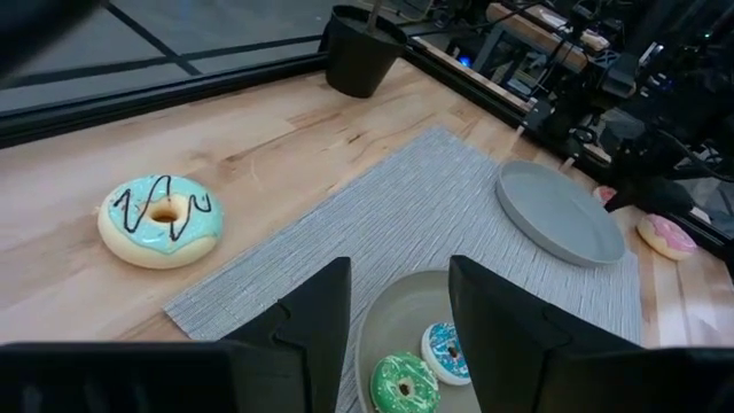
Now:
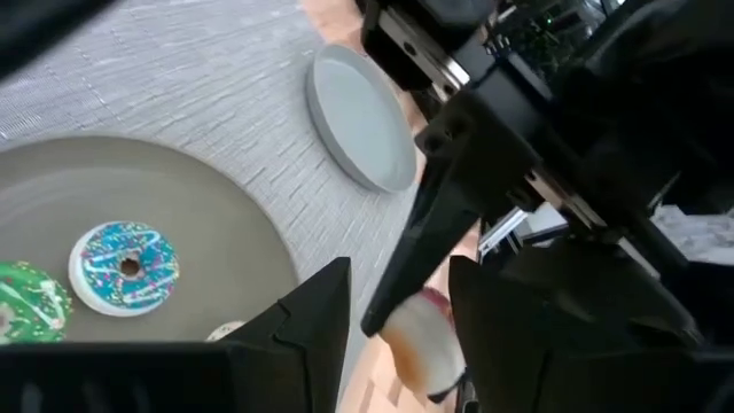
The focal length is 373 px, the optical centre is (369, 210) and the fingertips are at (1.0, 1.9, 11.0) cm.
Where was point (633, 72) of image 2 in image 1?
out of view
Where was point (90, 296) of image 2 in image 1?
[442, 370]
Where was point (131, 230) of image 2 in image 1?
[447, 326]
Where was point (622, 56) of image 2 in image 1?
out of view
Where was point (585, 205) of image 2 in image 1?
out of view
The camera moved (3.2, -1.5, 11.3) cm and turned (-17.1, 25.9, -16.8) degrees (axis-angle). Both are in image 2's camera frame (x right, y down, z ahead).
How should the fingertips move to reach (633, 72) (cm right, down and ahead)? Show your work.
Match in image 1: out of view, so can't triangulate
Depth ≈ 10.6 cm
Right of the camera = (x − centre x) × depth ÷ focal length = (633 − 369) × 10.6 ÷ 373 = 7.5 cm
Down from the camera = (y − centre y) × depth ÷ focal length = (72 − 210) × 10.6 ÷ 373 = -3.9 cm
Offset = (right, down, depth) − fingertips = (7.5, -3.9, 10.6) − (1.0, 1.9, 11.0) = (6.5, -5.8, -0.4) cm
Between the fingers? no
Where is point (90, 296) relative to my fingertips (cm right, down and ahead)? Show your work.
Match in image 1: (442, 370)
Lens distortion: small
With the camera's turn undone = (442, 370) rotated by (17.1, -25.9, 16.8) degrees = (240, 242)
Disparity in x = 240 − 90 = 150 px
Pixels from centre = 240 − 369 = -129 px
Depth = (focal length × move right − pixels from centre × move ahead) ÷ disparity = (373 × 3.2 − (-129) × 11.3) ÷ 150 = (1193.6 − (-1457.7)) ÷ 150 = 2651.3 ÷ 150 = 17.7 cm
Right of the camera ≈ -13.5 cm
Down from the camera ≈ 4.1 cm
Offset = (right, down, depth) − fingertips = (-13.5, 4.1, 17.7) − (1.0, 1.9, 11.0) = (-14.5, 2.2, 6.7) cm
Between the fingers? no
